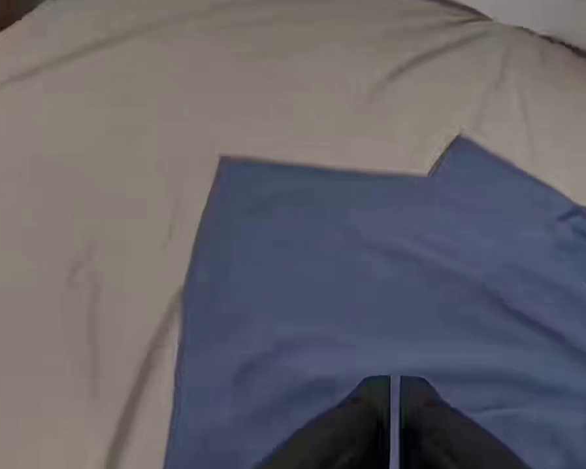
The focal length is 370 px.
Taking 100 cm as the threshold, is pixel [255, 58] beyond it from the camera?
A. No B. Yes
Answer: A. No
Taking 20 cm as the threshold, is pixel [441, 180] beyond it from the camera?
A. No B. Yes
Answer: B. Yes
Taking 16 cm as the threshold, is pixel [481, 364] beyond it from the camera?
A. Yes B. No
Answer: A. Yes
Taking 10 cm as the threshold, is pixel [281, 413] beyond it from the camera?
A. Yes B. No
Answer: A. Yes
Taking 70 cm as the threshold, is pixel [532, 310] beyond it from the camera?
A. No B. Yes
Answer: A. No
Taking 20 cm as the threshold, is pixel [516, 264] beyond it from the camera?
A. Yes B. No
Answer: A. Yes
